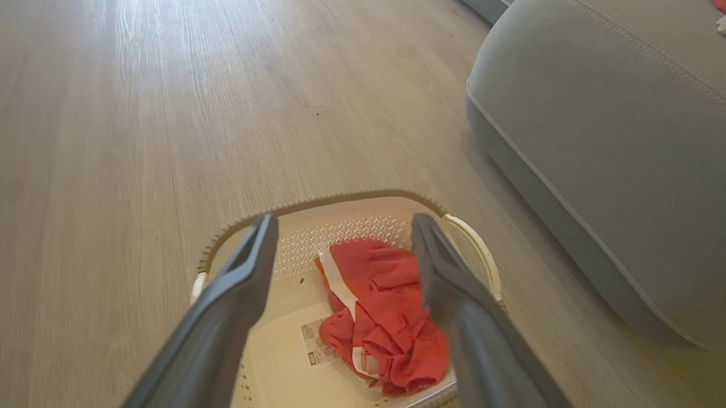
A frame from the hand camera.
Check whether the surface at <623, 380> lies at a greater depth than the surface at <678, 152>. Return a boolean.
true

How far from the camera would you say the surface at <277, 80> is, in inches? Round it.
30

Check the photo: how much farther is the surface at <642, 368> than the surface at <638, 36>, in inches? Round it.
4

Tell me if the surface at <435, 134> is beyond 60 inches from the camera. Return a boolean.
false

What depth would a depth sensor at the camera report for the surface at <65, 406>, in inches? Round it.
14

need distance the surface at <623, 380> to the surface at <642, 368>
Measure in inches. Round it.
2

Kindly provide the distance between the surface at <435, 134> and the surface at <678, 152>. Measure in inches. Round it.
17

